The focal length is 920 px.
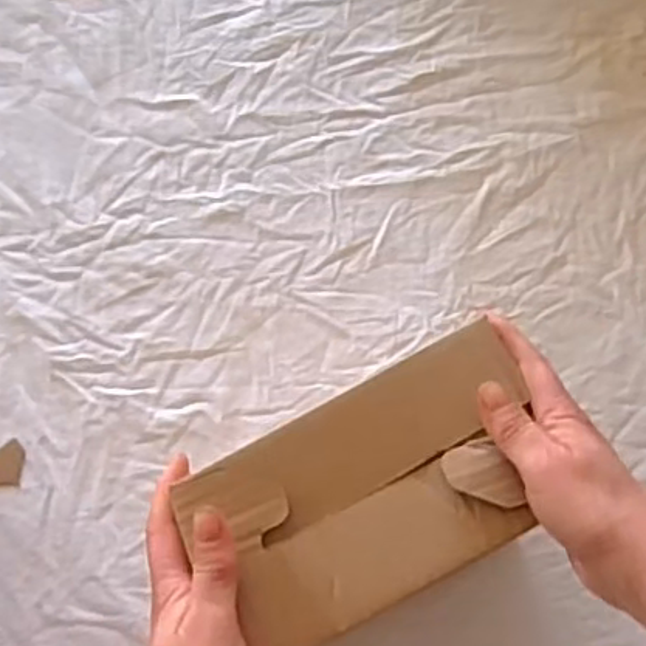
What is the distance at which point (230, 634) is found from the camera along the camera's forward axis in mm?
438

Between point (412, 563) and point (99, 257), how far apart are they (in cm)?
37.8

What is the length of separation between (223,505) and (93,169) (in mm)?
376

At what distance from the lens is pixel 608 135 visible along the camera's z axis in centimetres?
73.5

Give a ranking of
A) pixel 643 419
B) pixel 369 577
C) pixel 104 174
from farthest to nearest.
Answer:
pixel 104 174 → pixel 643 419 → pixel 369 577

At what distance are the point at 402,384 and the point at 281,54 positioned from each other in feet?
1.278

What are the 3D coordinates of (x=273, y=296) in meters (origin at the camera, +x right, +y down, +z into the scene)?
(-0.036, -0.021, 0.706)

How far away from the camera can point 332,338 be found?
694 mm

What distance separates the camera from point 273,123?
0.752m

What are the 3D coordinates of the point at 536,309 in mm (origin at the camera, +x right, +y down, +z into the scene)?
(164, -11, 694)

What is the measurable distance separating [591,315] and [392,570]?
1.012ft

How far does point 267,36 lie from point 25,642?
497mm

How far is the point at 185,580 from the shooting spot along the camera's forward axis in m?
0.467

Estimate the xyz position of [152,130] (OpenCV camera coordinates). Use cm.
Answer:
(-13.7, -15.7, 75.4)

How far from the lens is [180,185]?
739 mm

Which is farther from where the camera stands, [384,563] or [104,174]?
[104,174]

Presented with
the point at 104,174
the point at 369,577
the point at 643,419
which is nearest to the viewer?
the point at 369,577

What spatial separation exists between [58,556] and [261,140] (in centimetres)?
34.7

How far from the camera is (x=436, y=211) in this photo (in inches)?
28.47

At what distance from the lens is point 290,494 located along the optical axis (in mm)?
474

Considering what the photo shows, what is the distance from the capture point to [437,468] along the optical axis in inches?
18.81

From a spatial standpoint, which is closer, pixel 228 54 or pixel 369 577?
pixel 369 577
